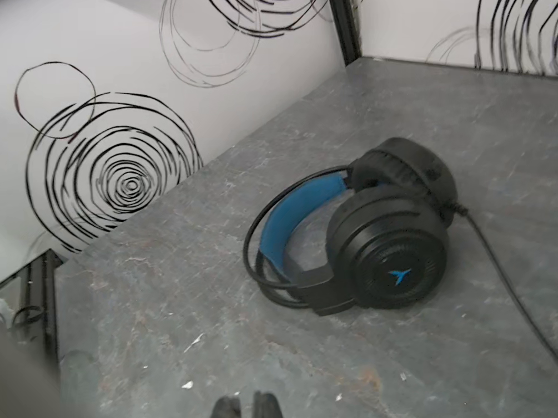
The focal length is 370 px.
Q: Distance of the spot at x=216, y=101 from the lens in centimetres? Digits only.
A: 73.1
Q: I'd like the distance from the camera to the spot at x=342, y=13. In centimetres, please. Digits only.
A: 78.9
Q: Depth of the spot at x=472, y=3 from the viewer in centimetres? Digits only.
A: 59.9
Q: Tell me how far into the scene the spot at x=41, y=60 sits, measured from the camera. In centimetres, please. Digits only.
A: 55.6
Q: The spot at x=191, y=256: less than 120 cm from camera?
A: Yes.
